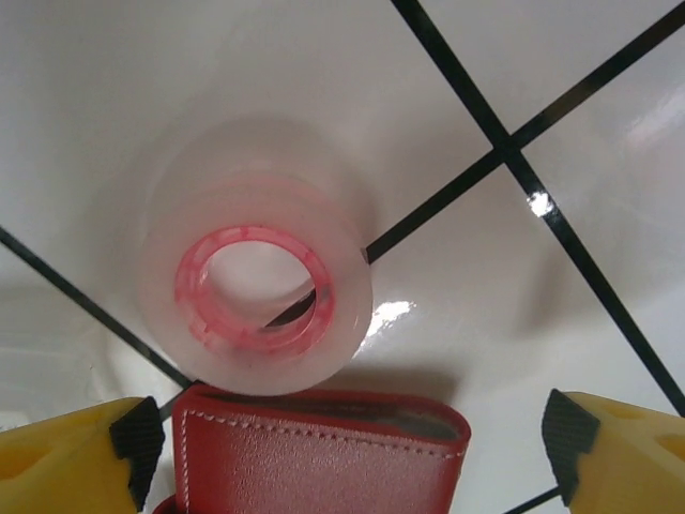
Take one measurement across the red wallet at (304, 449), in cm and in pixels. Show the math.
True size ≈ 7.5 cm
Edges: (174, 449), (466, 449)
Size in the image = 466 - 174 = 292 px
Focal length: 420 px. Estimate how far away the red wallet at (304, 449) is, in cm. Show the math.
Depth = focal length × true size / size in the image = 420 × 7.5 / 292 = 10.8 cm
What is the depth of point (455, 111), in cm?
8.6
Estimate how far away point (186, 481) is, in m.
0.113
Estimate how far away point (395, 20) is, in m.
0.080
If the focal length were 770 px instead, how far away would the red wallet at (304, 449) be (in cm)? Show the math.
Depth = focal length × true size / size in the image = 770 × 7.5 / 292 = 19.8 cm
